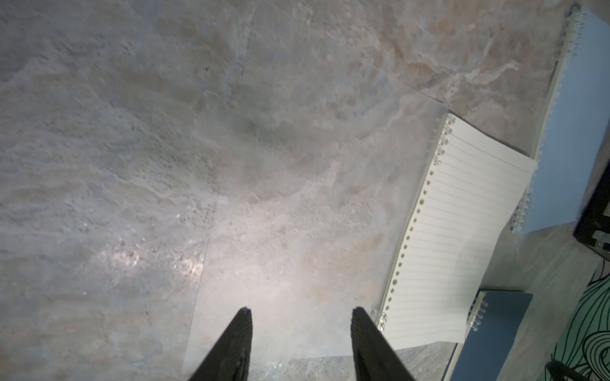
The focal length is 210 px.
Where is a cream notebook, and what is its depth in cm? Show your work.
Location: (479, 173)
Opposite edges: (407, 347), (492, 138)
Apparent size = sqrt((492 - 407)**2 + (347 - 138)**2) = 226 px
Real size ~ 25.6 cm
Distance = focal length * real size / apparent size = 210 * 25.6 / 226 = 23.8 cm
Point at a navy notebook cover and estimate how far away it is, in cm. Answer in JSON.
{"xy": [488, 344], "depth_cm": 34.7}
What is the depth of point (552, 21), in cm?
23.2
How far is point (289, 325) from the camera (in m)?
0.20
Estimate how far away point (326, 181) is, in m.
0.18
